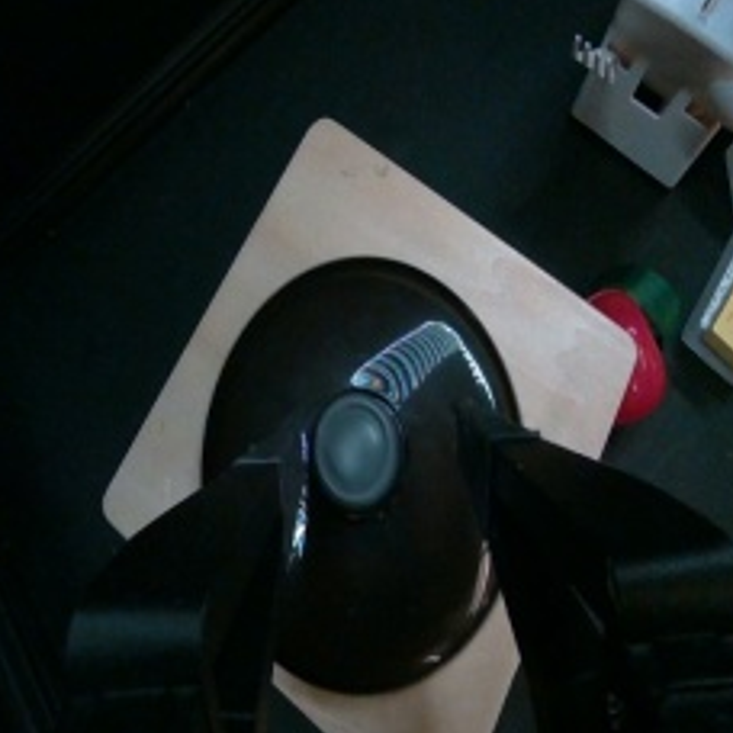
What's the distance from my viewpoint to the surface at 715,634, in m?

Estimated at 0.072 m.

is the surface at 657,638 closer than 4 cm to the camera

No

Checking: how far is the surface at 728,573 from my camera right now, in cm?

7.2 cm, roughly.

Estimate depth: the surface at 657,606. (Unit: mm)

Depth: 72 mm.

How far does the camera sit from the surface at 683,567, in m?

Looks like 0.072 m.

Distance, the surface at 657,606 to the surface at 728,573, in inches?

About 0.4 in, straight-line.

